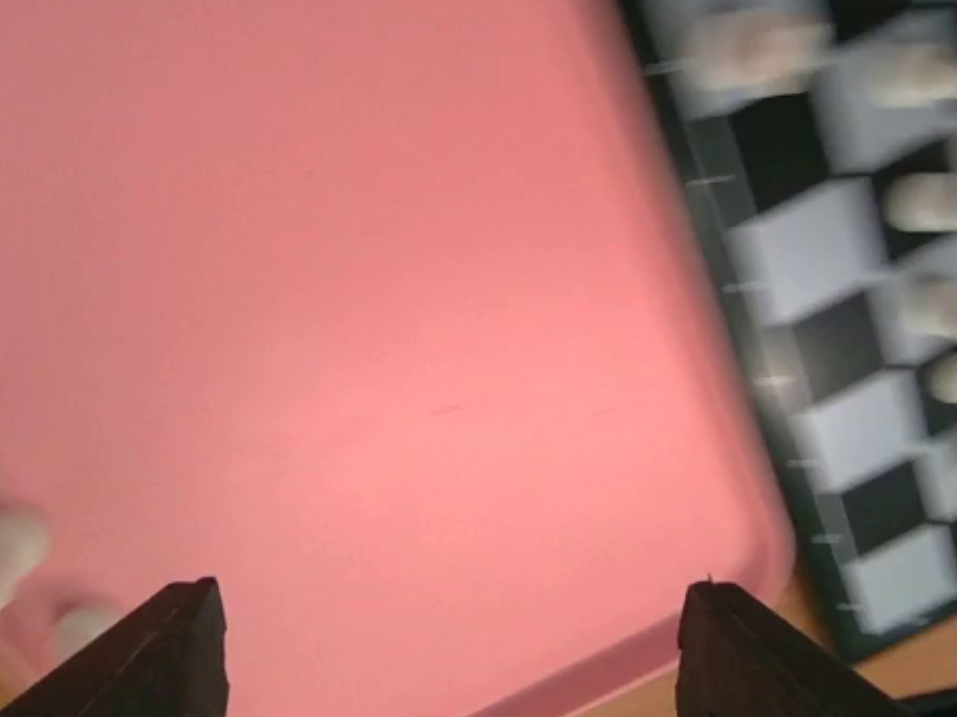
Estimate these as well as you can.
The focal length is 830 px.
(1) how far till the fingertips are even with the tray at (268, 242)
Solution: Close to 131 mm.
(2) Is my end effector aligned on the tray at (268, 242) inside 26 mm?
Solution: No
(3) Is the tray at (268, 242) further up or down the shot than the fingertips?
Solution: In the shot, the tray at (268, 242) appears further up.
